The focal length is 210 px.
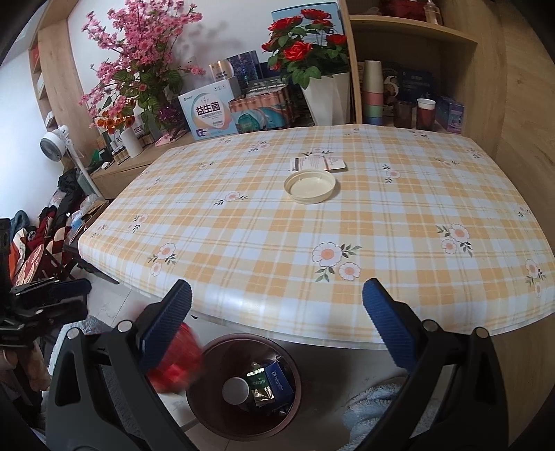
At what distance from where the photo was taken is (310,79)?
533 mm

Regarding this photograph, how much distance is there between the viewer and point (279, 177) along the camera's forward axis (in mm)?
433

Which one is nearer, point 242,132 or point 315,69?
point 315,69

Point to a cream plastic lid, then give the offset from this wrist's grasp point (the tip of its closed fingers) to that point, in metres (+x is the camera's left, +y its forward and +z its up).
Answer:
[309, 186], offset (-0.056, 0.258, 0.102)

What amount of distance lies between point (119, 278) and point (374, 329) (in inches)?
18.12

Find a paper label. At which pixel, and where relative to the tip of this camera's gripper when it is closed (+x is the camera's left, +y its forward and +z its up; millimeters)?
(317, 163), offset (-79, 292, 157)

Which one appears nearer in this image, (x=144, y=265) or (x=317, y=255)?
(x=317, y=255)

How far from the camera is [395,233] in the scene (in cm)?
27.1

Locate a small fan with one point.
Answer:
[51, 142]

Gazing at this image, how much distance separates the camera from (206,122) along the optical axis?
82.1 centimetres

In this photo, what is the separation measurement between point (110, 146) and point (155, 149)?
31.64 inches

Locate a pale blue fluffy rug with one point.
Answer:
[374,413]

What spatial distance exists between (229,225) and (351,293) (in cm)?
22.4

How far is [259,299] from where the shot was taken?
0.246m

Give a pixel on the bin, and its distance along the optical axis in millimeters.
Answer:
(214, 350), 429 millimeters

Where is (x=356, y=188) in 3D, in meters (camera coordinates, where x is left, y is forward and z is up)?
(-0.138, 0.359, 0.060)

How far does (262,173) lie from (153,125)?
1111 millimetres

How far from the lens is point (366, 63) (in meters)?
0.466

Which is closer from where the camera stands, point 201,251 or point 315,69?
point 201,251

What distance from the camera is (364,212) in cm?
31.4

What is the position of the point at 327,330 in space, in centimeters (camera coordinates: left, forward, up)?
(-5.4, 20.8, -11.7)

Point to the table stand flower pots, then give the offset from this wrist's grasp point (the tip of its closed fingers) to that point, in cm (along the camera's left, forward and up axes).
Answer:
(322, 94), offset (-13.5, 43.2, 42.9)

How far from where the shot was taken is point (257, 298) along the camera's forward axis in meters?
0.247
